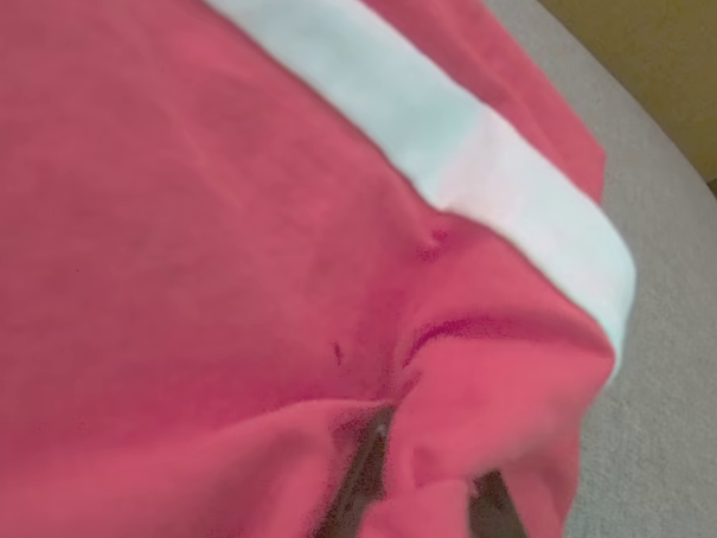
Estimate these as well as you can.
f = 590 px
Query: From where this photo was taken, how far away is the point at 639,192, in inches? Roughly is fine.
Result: 12
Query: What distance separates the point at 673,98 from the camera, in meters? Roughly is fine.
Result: 0.39
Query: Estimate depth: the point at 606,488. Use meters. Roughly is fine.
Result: 0.19
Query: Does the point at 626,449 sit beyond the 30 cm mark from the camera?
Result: no
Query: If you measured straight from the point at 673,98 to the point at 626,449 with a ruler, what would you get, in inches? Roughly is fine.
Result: 11
